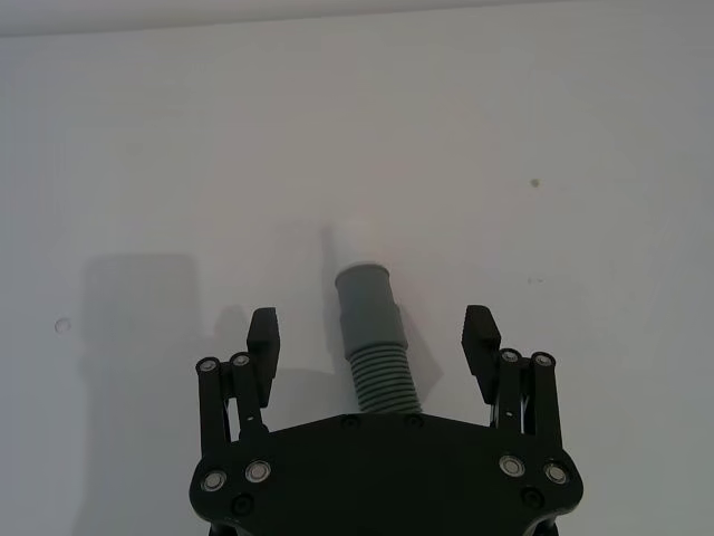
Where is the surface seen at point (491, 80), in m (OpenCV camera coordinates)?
(0.099, -0.138, 0.319)

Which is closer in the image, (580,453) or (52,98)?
(580,453)

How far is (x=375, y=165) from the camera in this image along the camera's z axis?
27.4cm

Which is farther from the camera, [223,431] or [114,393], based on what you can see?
[114,393]

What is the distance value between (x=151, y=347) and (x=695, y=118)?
39.8cm

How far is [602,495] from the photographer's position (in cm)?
19.7

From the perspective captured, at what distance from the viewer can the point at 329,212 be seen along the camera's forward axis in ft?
0.84

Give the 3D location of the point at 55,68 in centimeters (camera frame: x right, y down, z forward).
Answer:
(-19.2, -12.9, 27.8)

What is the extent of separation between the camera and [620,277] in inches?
9.93

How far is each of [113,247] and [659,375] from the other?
0.967ft

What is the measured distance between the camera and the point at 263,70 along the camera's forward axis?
30.1 centimetres

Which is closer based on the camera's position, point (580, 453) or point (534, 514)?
point (534, 514)

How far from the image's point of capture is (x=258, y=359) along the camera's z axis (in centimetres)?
15.1

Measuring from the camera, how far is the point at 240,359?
0.488ft

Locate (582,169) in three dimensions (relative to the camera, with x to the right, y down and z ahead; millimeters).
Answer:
(150, -67, 289)

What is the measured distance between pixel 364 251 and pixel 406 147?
83mm

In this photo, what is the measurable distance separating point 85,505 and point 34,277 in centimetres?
11.5

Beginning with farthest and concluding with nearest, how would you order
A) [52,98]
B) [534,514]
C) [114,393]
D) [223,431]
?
[52,98], [114,393], [223,431], [534,514]

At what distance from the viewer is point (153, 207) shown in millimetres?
245

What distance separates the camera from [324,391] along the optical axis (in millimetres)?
209

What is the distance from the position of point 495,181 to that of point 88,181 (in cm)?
24.3

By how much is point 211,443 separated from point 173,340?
10.7 centimetres

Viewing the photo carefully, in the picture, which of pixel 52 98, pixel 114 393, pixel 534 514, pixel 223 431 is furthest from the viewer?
pixel 52 98
